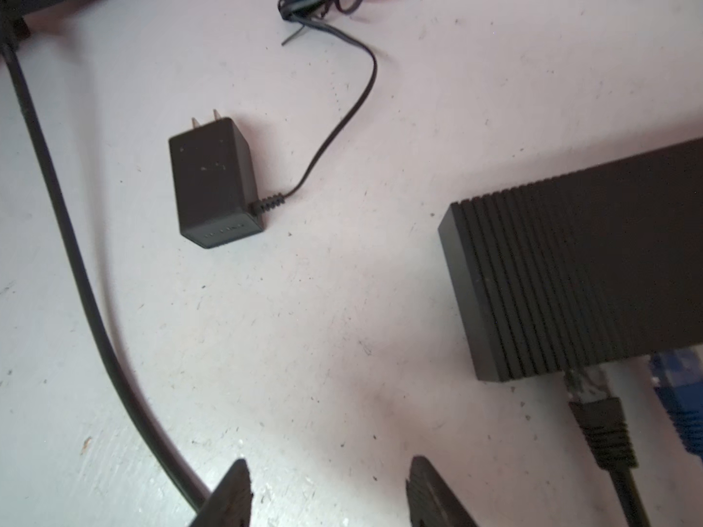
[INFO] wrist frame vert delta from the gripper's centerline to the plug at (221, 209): 51 mm up
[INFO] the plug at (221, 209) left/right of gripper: left
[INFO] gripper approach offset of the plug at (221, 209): 88 mm
